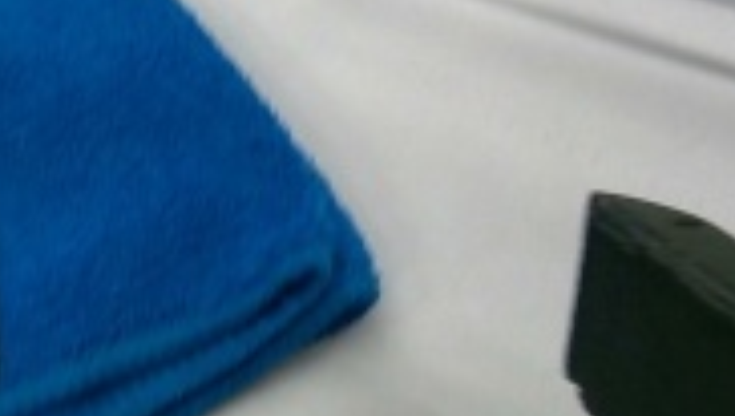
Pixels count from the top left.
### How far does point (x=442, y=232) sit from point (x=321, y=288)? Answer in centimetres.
I get 2.9 cm.

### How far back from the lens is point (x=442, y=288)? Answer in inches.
Somewhere near 6.4 in.

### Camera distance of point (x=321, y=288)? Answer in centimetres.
It's about 15.5 cm away.

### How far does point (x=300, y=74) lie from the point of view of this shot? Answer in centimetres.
About 19.6 cm.

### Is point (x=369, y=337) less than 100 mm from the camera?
Nope

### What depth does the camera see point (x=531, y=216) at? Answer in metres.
Approximately 0.172 m.

